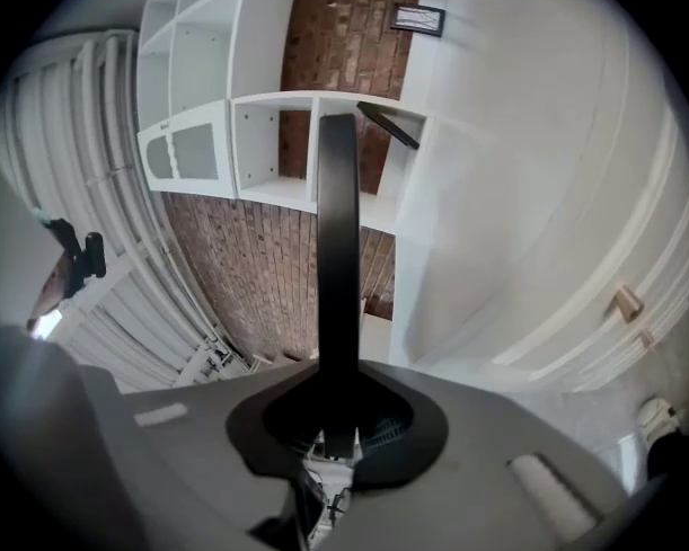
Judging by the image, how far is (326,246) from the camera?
69 millimetres

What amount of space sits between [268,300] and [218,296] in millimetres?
800

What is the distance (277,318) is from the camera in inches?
58.57

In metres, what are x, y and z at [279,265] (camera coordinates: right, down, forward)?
(-0.416, -0.064, 1.043)

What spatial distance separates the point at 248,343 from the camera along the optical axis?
7.384ft

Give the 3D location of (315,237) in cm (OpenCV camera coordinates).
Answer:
(-14.9, -19.5, 84.6)

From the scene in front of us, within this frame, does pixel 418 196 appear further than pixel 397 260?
No

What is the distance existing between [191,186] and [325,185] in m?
0.72

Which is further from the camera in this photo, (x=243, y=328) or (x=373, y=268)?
(x=243, y=328)

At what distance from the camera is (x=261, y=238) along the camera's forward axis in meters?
0.94

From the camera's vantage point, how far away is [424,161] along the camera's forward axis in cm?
26.5

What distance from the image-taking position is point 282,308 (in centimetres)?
134.8

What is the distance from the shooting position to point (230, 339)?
98.40 inches

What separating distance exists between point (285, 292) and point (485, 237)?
48.77 inches

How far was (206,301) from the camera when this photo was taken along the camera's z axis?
1.78 m

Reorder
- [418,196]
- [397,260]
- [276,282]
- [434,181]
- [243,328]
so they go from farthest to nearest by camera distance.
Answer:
[243,328] > [276,282] > [397,260] > [418,196] > [434,181]

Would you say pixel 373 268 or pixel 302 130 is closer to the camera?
pixel 302 130

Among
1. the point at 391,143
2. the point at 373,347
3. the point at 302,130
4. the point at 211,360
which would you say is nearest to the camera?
the point at 391,143

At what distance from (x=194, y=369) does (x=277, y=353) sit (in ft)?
4.80

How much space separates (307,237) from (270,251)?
0.30 m

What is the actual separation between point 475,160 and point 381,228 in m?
0.32

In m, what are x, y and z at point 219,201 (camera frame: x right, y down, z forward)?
(-0.742, -0.443, 0.828)

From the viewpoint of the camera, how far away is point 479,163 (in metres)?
0.10
